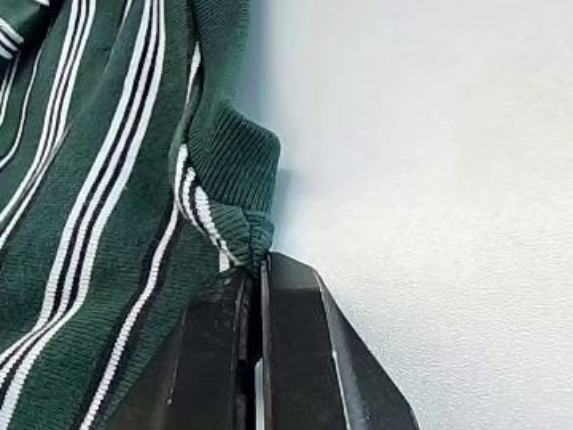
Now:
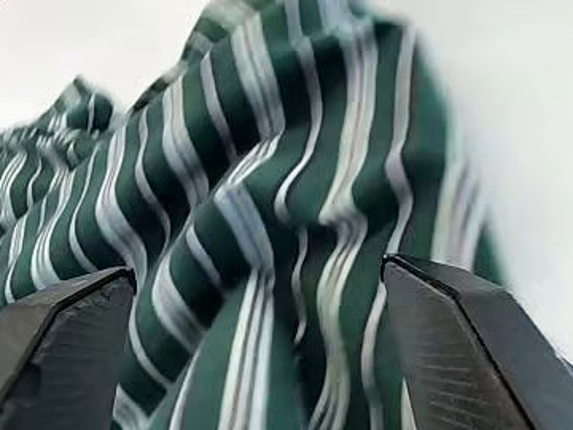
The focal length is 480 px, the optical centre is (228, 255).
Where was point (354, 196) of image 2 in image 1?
moved
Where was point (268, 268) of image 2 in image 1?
moved
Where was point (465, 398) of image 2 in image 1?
on the gripper
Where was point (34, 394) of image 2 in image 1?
on the gripper
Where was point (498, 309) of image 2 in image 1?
on the gripper
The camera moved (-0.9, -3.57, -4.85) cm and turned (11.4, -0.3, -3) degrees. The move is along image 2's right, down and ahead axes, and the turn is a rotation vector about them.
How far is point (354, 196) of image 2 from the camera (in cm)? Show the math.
In image 1: it moved, so can't triangulate
Depth by eye: about 14.3 cm
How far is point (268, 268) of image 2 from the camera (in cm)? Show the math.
In image 1: it moved, so can't triangulate
Depth by eye: about 15.2 cm
